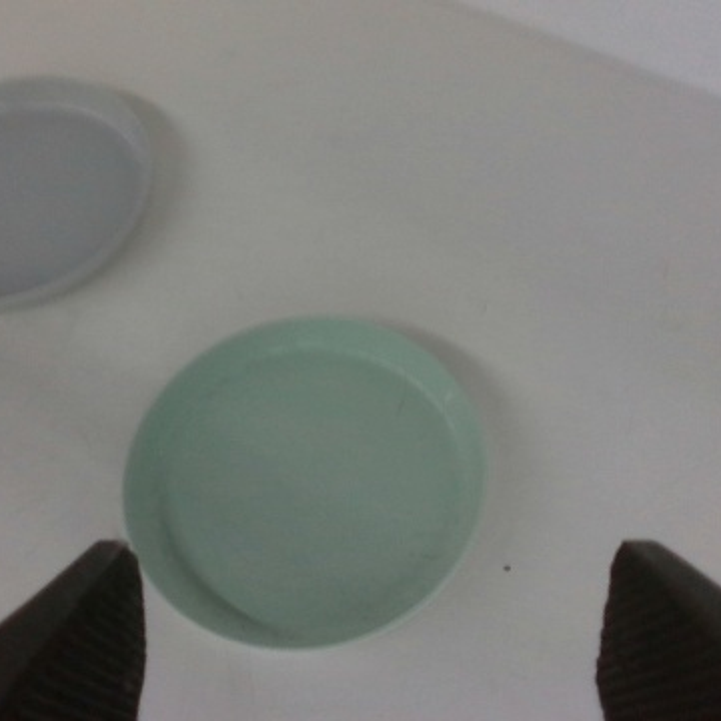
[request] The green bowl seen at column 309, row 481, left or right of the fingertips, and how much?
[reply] 1.5 cm left.
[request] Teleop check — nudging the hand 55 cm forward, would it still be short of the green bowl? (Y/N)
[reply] N.
